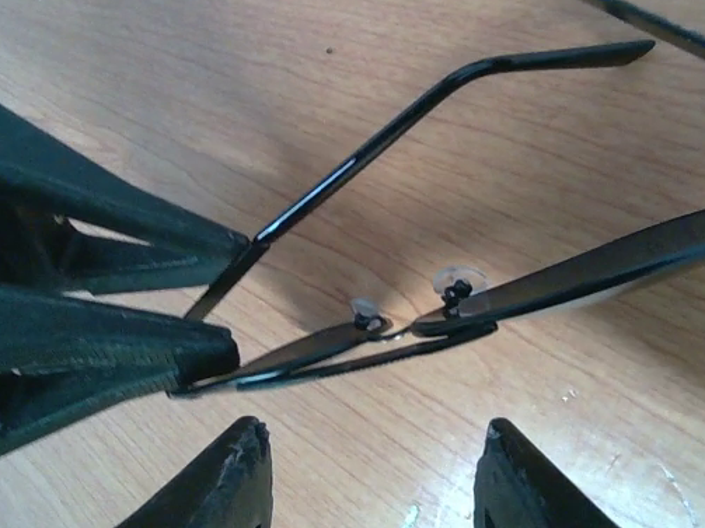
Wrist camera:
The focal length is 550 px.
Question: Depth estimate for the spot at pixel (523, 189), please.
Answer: approx. 13.0 cm

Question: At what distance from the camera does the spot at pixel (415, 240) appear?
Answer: approx. 14.9 cm

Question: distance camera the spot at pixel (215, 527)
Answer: approx. 6.8 cm

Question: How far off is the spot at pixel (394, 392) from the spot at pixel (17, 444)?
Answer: approx. 9.9 cm

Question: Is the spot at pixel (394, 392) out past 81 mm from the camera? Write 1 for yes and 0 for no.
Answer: 1

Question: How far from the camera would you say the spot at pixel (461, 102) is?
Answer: approx. 13.9 cm

